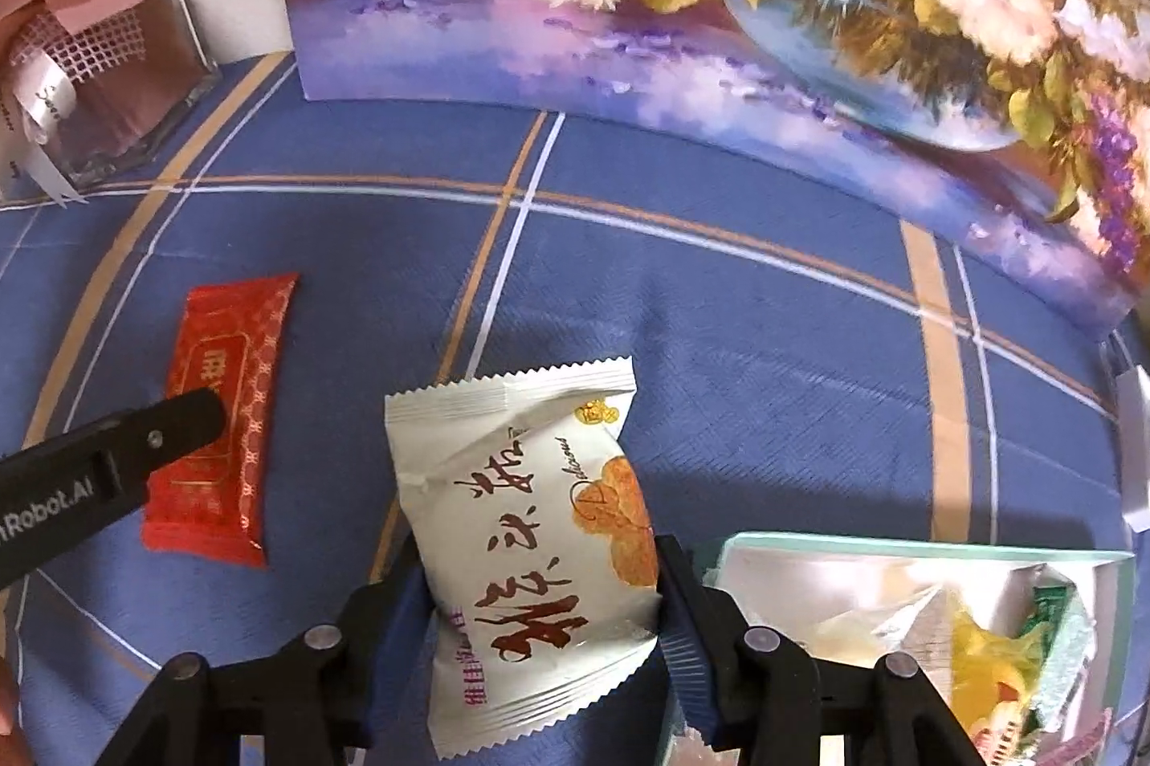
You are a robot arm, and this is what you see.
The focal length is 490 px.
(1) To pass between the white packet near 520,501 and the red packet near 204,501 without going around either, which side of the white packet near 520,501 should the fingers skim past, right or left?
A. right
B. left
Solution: B
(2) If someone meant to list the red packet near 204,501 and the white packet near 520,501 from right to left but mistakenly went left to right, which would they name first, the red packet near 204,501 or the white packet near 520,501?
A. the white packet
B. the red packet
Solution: B
